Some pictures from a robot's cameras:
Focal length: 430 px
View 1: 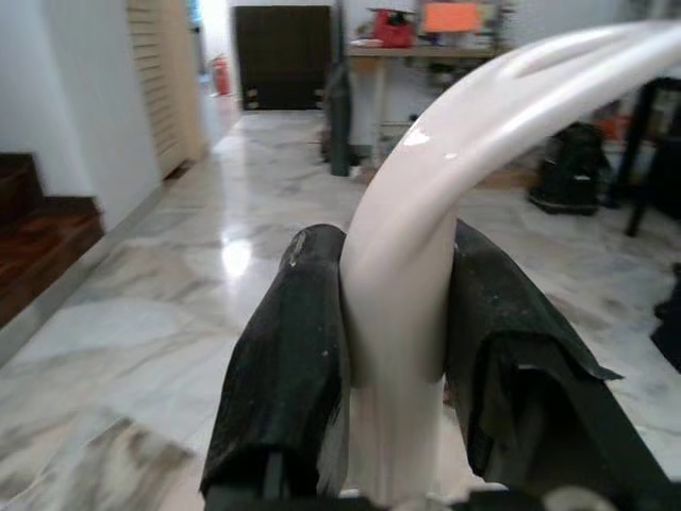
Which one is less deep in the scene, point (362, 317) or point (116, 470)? point (362, 317)
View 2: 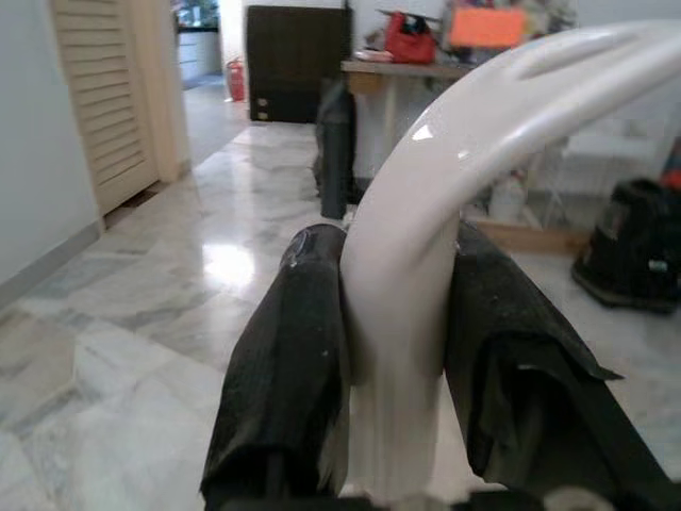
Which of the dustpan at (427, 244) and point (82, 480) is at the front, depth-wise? dustpan at (427, 244)
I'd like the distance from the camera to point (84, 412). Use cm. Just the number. 102.7
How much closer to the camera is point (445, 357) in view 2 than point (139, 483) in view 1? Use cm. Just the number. 82.8
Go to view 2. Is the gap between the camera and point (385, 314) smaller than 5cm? No.
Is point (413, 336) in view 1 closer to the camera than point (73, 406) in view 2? Yes.
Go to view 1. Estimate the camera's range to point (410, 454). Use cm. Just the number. 9.0
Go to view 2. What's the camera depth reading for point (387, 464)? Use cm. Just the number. 9.2
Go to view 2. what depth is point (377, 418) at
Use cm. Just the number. 8.4
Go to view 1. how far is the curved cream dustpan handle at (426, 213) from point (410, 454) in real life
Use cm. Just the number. 5.6
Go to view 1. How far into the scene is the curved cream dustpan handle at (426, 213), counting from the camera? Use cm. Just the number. 6.2
